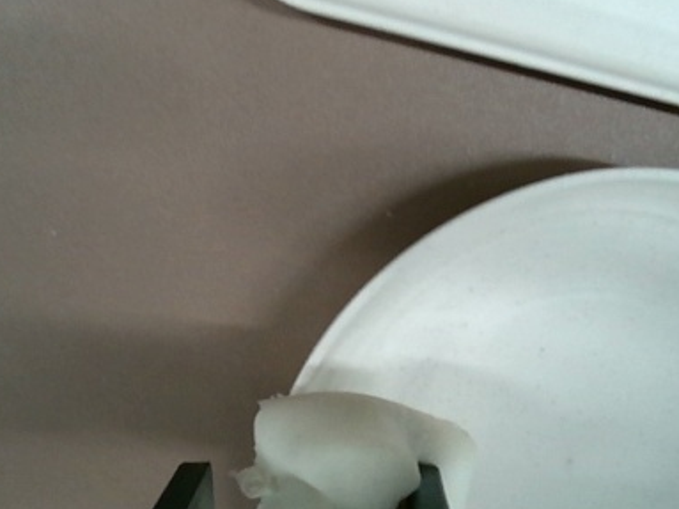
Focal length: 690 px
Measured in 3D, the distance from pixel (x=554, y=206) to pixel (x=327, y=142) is 0.07 m.
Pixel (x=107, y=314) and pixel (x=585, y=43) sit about 0.15 m from each other.
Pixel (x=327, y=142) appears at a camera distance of 0.19 m.
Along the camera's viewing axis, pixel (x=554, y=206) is 0.19 m out.
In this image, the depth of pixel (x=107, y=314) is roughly 0.20 m.
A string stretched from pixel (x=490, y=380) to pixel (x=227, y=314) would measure 0.08 m.
